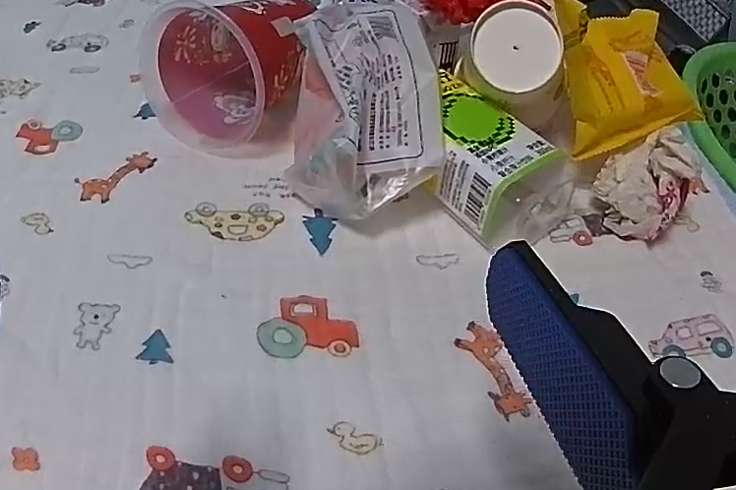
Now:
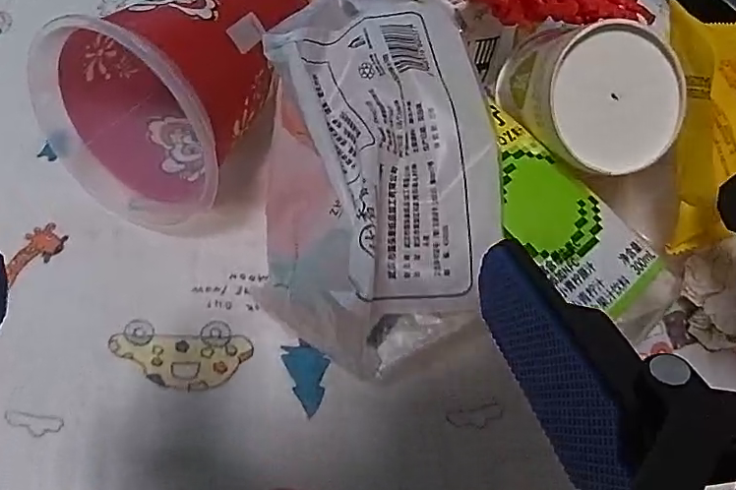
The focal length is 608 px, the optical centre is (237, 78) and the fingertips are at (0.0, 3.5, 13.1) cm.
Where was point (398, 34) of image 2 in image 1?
[379, 21]
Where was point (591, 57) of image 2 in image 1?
[498, 24]
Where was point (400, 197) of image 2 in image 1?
[378, 108]
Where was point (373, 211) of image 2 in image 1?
[360, 115]
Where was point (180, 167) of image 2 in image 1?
[236, 120]
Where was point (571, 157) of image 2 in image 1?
[491, 90]
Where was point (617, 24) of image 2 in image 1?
[514, 3]
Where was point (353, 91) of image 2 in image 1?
[350, 53]
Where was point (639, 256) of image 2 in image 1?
[541, 147]
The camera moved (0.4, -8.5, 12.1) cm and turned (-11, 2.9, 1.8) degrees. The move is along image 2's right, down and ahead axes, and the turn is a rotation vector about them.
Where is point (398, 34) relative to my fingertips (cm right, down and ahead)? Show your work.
Match in image 1: (379, 21)
Lens distortion: small
Corrected for the turn = (379, 21) rotated by (11, -2.9, -1.8) degrees = (348, -103)
Disparity in y = -103 - 34 = -137 px
Pixels from centre = -103 - 78 = -181 px
Depth = (focal length * move down - pixels from centre * move ahead) / disparity = (608 * (-8.5) - (-181) * 12.1) / (-137) = (-5168 - (-2190.1)) / (-137) = -2977.9 / (-137) = 21.7 cm
Right of the camera = (x - centre x) * depth / focal length = (398 - 237) * 21.7 / 608 = 5.7 cm
Down from the camera = (y - centre y) * depth / focal length = (34 - 78) * 21.7 / 608 = -1.6 cm
From the fingertips = (right, down, depth) - fingertips = (5.7, -1.6, 21.7) - (0.0, 3.5, 13.1) = (5.7, -5.1, 8.6) cm
If I closed now, would that point be between the fingertips? no
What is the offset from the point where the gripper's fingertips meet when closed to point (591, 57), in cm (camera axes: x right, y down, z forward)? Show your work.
Match in image 1: (498, 24)
Lens distortion: large, but it has little effect on this depth
Corrected for the turn = (498, 24) rotated by (11, -2.9, -1.8) degrees = (467, -103)
Disparity in y = -103 - 57 = -160 px
Pixels from centre = -103 - 78 = -181 px
Depth = (focal length * move down - pixels from centre * move ahead) / disparity = (608 * (-8.5) - (-181) * 12.1) / (-160) = (-5168 - (-2190.1)) / (-160) = -2977.9 / (-160) = 18.6 cm
Right of the camera: about 12.4 cm
Down from the camera: about -0.7 cm
From the fingertips = (right, down, depth) - fingertips = (12.4, -0.7, 18.6) - (0.0, 3.5, 13.1) = (12.4, -4.2, 5.5) cm
If I closed now, would that point be between the fingertips? no
